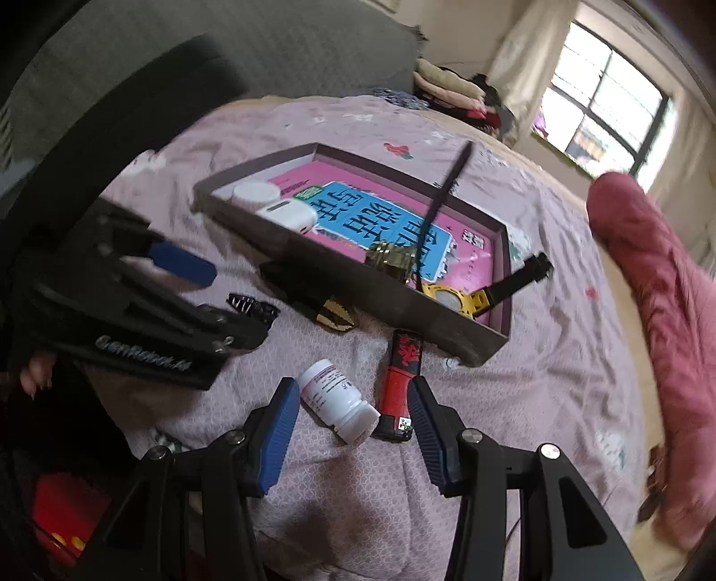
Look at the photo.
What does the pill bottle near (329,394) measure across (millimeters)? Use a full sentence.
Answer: A grasp on the pill bottle near (329,394) requires a jaw opening of about 25 millimeters.
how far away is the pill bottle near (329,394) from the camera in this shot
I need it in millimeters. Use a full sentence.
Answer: From the lens, the pill bottle near (329,394) is about 140 millimeters away.
